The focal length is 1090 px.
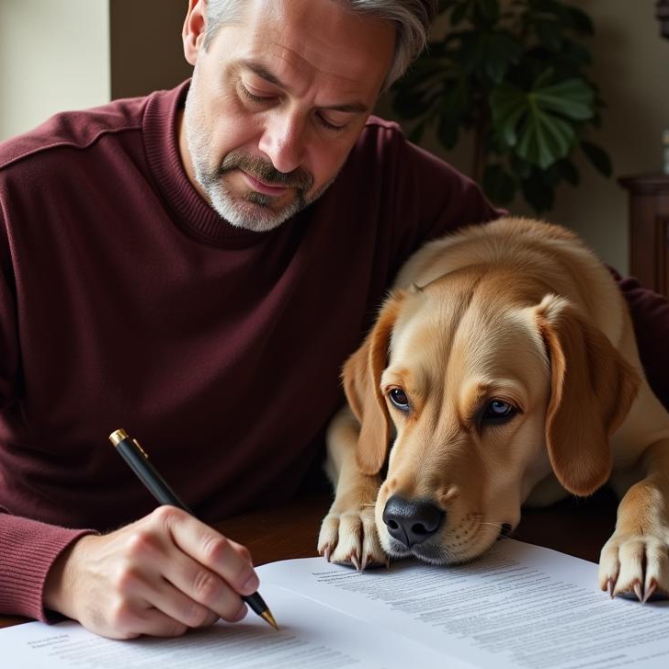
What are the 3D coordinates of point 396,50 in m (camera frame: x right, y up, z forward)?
(0.08, 0.35, 1.34)

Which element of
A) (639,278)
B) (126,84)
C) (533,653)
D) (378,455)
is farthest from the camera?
(639,278)

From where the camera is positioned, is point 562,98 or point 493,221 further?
point 562,98

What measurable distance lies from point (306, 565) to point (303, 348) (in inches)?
16.7

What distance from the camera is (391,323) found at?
1.33m

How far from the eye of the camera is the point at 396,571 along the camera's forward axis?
1064 millimetres

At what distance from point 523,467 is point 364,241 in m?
0.44

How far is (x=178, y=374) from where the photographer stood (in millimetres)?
1316

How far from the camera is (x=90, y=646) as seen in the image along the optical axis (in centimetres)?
85

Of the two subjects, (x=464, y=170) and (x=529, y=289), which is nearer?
(x=529, y=289)

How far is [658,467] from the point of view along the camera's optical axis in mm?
1267

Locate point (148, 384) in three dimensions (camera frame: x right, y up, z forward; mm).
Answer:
(-224, -60, 1303)

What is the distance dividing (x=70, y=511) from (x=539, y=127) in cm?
255

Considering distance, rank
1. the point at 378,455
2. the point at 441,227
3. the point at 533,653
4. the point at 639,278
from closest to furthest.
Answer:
the point at 533,653, the point at 378,455, the point at 441,227, the point at 639,278

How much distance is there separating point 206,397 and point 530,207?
9.46 ft

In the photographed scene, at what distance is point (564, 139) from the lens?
11.4ft

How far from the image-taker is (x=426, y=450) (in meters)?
1.16

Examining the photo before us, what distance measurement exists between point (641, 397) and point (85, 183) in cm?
74

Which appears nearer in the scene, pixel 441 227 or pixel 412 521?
pixel 412 521

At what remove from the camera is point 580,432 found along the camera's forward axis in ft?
3.88

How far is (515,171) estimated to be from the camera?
364cm

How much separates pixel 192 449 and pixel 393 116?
284 cm

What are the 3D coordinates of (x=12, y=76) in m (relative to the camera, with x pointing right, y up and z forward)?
(-0.77, 0.62, 2.57)
